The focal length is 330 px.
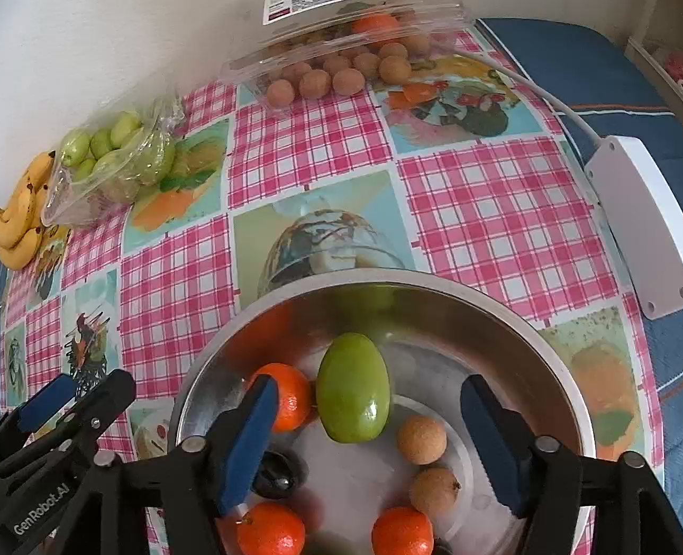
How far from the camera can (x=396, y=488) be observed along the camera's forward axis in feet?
0.502

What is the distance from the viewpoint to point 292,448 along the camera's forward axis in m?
0.173

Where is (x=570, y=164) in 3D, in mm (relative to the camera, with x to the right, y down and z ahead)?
(163, -86, 182)

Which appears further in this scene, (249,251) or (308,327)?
(249,251)

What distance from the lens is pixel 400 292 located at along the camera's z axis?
0.517 ft

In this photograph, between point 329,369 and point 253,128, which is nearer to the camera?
point 329,369

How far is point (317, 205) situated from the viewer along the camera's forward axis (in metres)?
0.214

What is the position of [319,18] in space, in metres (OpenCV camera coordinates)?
(-0.019, -0.179, 0.171)

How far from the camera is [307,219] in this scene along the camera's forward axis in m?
0.213

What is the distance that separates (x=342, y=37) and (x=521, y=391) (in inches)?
9.47

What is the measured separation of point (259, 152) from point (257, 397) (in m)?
0.204

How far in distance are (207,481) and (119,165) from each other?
0.847 ft

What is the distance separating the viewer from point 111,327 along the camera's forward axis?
9.23 inches

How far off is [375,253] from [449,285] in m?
0.060

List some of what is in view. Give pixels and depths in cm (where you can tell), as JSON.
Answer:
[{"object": "steel bowl", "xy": [422, 283], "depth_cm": 15.2}, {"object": "large green fruit", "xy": [353, 394], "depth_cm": 14.5}, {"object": "white power box", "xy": [649, 229]}]

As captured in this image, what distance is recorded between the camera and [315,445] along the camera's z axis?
0.171 m

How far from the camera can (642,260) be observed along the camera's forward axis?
138mm

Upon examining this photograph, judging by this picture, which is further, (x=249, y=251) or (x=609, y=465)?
(x=249, y=251)
